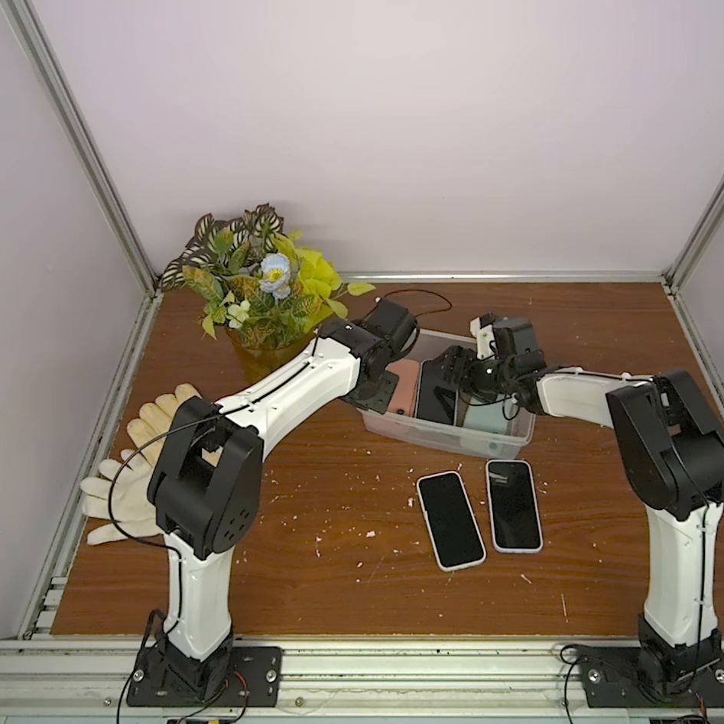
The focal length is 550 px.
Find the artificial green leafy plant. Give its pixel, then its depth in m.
(263, 286), 0.870 m
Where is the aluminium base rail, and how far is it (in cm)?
(495, 698), 74.1 cm
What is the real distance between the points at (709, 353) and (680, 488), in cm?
73.7
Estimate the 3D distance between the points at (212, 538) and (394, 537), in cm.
43.9
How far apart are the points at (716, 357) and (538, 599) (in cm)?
66.7
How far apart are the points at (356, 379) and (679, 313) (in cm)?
90.3
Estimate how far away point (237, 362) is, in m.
1.013
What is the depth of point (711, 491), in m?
0.569
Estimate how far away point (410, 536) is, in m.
0.881
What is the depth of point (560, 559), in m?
0.856
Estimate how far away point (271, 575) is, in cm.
84.8
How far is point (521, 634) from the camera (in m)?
0.786
